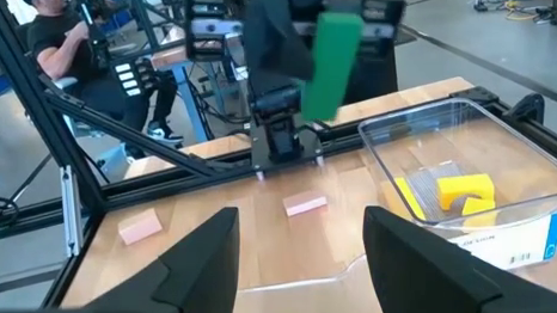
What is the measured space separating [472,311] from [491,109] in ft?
2.274

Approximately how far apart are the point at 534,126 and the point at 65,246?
2.496 ft

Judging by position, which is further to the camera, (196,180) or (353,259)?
(196,180)

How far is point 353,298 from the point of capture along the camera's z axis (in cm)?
42.2

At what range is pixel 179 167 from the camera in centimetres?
71.8

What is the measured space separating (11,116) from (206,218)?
4894 mm

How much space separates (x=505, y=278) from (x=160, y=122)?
2.239m

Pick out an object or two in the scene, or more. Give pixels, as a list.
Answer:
- person (57, 29)

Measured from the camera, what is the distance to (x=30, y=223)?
0.689 meters

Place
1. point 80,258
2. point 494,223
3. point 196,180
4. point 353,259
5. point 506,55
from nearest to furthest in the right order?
1. point 494,223
2. point 353,259
3. point 80,258
4. point 196,180
5. point 506,55

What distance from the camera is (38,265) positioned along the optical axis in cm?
64.4

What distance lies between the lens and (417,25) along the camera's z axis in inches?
157.77

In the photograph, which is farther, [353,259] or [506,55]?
[506,55]

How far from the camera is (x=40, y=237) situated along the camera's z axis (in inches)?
28.10

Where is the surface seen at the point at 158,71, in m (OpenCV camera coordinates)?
(-0.600, -0.426, 1.908)

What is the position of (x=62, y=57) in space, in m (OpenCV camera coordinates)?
(-1.064, -0.486, 1.867)

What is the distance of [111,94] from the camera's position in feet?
6.662

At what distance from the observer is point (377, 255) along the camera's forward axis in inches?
3.82
